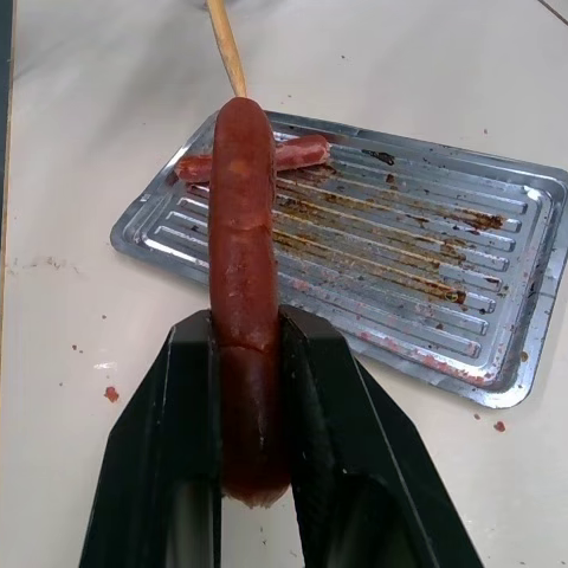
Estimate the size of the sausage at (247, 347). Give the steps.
Actual span ~ 8.6 cm
Endpoints: (236, 98), (255, 504)
Apparent span = sqrt((255 - 236)**2 + (504 - 98)**2) = 406 px
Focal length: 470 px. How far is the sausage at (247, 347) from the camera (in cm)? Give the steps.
Depth = focal length * actual span / apparent span = 470 * 8.6 / 406 = 10.0 cm
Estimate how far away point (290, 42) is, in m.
0.355
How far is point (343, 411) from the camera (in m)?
0.064
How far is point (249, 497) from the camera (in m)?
0.078
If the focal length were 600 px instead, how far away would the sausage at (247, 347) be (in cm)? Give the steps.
Depth = focal length * actual span / apparent span = 600 * 8.6 / 406 = 12.7 cm
